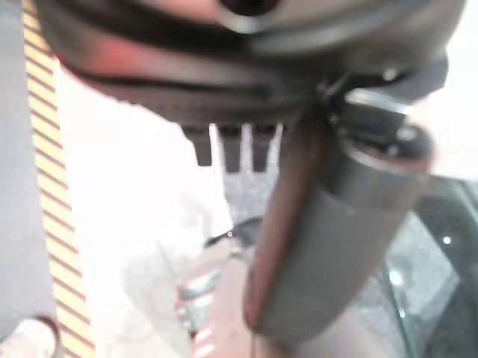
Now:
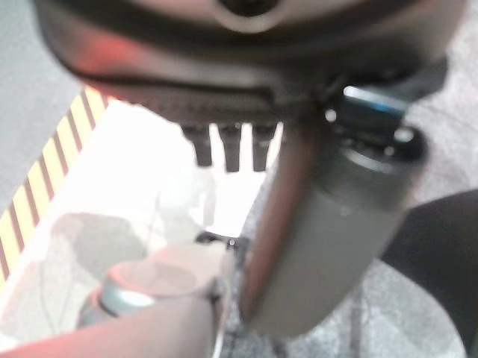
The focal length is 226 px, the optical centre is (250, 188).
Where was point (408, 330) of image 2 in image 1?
hidden
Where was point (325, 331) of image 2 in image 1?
hidden
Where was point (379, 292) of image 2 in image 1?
hidden
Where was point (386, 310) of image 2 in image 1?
hidden
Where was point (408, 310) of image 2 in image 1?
hidden
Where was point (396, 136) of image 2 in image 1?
on the gripper
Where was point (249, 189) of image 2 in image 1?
hidden
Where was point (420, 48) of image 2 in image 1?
on the gripper
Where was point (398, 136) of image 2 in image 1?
on the gripper
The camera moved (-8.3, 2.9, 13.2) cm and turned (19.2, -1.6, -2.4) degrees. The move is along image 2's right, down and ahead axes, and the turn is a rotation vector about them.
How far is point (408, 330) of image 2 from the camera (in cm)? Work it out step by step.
Same point in image 1: hidden, so can't triangulate
Depth ≈ 50.6 cm
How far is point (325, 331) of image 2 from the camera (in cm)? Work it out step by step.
Same point in image 1: hidden, so can't triangulate
Depth ≈ 48.6 cm
